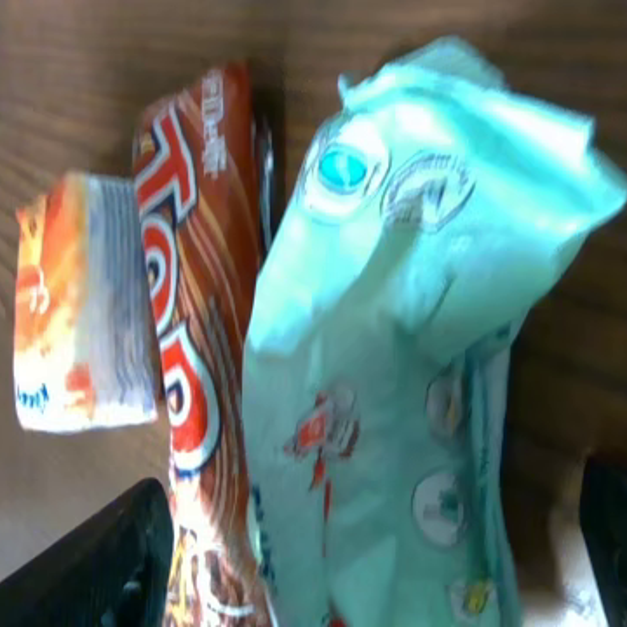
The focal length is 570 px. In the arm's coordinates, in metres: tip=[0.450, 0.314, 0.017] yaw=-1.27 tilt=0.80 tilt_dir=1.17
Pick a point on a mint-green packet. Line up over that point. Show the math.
Mint-green packet: at (458, 190)
Where the gripper would land: (360, 518)
Offset right in the picture ≈ 0.028 m
Offset up in the picture ≈ 0.048 m
Picture right, in the arm's axes = (cos(yaw), sin(yaw)) = (cos(-1.27), sin(-1.27)) = (0.296, -0.955)
Picture up, in the arm's axes = (-sin(yaw), cos(yaw)) = (0.955, 0.296)
Move = offset right × picture right + offset up × picture up = 0.028 × (0.296, -0.955) + 0.048 × (0.955, 0.296) = (0.054, -0.013) m
Target = tip + move = (0.450, 0.314) + (0.054, -0.013) = (0.504, 0.301) m
Distance to move = √(0.054² + (-0.013)²) = 0.056 m
Lined up before the move (within 0.02 m)? 0.056 ≥ 0.02, so no
